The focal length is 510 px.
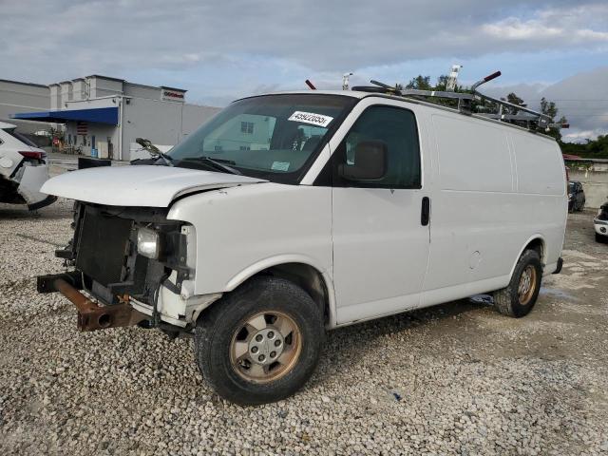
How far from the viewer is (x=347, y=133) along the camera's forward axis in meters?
3.67

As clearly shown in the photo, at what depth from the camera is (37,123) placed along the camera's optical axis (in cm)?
6147

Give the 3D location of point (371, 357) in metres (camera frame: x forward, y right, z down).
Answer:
(4.41, 0.59, 1.12)

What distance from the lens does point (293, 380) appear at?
3.46m

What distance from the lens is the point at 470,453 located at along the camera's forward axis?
10.2 feet

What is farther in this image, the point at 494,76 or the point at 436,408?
the point at 494,76

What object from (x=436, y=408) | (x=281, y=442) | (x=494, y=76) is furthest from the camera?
(x=494, y=76)

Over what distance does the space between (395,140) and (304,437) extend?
233 centimetres

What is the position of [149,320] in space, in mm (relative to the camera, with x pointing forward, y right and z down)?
(3064, -927, 556)

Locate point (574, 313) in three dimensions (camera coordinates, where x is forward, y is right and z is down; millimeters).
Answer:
(6504, 3444, 1084)

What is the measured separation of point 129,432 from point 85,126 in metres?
50.2

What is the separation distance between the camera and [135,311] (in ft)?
10.3

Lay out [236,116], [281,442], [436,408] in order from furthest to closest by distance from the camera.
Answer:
[236,116] → [436,408] → [281,442]

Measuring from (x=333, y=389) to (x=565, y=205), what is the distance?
4.42 metres

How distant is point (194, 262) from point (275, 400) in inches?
46.3

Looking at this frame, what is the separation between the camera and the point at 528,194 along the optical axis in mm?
5617

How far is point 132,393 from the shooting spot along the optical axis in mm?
3465

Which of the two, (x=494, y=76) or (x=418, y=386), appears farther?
(x=494, y=76)

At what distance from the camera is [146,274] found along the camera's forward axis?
3.17 m

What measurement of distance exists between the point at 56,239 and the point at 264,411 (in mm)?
6272

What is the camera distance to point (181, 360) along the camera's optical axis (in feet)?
13.1

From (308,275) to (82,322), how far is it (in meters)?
1.49

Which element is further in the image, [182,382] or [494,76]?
[494,76]
